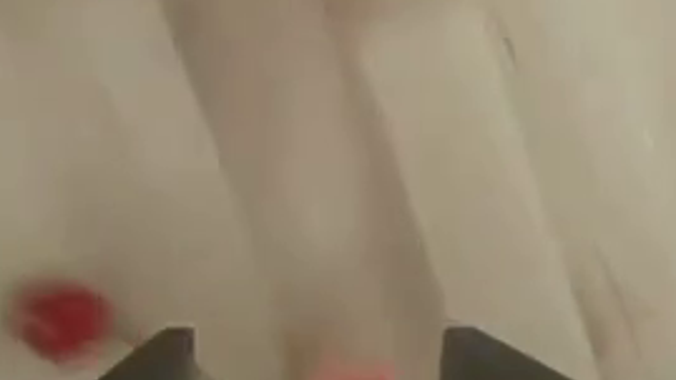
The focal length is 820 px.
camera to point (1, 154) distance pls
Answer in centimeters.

21.9 cm

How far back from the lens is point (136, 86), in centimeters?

23.0 cm

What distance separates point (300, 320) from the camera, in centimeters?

24.0 cm

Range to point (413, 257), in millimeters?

250 mm

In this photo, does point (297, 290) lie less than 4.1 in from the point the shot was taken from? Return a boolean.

false

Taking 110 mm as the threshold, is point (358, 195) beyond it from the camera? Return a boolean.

true

